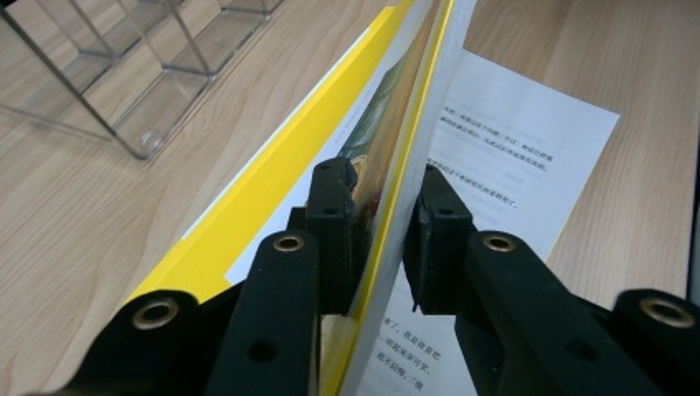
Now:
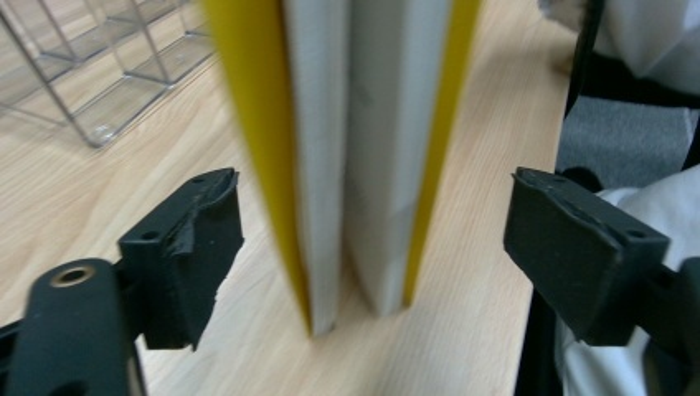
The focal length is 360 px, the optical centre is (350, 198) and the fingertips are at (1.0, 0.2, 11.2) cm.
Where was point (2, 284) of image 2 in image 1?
[73, 321]
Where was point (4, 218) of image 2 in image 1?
[67, 246]
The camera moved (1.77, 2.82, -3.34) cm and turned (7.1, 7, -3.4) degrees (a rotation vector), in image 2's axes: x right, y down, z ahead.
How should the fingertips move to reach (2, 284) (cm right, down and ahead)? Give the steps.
Same point in image 1: (73, 321)
Lens distortion: small
Without the rotation = (73, 321) rotated by (-7.1, -7, 3.4) degrees = (-33, 370)
Parallax in y = 370 - 284 = 86 px
Pixels from centre = 370 - 198 = 172 px
Depth = (focal length × move down - pixels from centre × move ahead) / parallax = (360 × 2.82 - 172 × (-3.34)) / 86 = (1015.2 - (-574.48)) / 86 = 1589.68 / 86 = 18.5 cm
Right of the camera = (x - centre x) × depth / focal length = (2 - 350) × 18.5 / 360 = -17.9 cm
Down from the camera = (y - centre y) × depth / focal length = (284 - 198) × 18.5 / 360 = 4.4 cm
From the fingertips = (right, down, depth) - fingertips = (-17.9, 4.4, 18.5) - (1.0, 0.2, 11.2) = (-18.9, 4.2, 7.3) cm
Would the fingertips close on that exact spot? no
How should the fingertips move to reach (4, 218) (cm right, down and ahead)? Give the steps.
Same point in image 1: (67, 246)
Lens distortion: small
Without the rotation = (67, 246) rotated by (-7.1, -7, 3.4) degrees = (-25, 280)
Parallax in y = 280 - 218 = 62 px
Pixels from centre = 280 - 198 = 82 px
Depth = (focal length × move down - pixels from centre × move ahead) / parallax = (360 × 2.82 - 82 × (-3.34)) / 62 = (1015.2 - (-273.88)) / 62 = 1289.08 / 62 = 20.8 cm
Right of the camera ≈ -20.2 cm
Down from the camera ≈ 1.2 cm
From the fingertips = (right, down, depth) - fingertips = (-20.2, 1.2, 20.8) - (1.0, 0.2, 11.2) = (-21.2, 1.0, 9.6) cm
Would the fingertips close on that exact spot? no
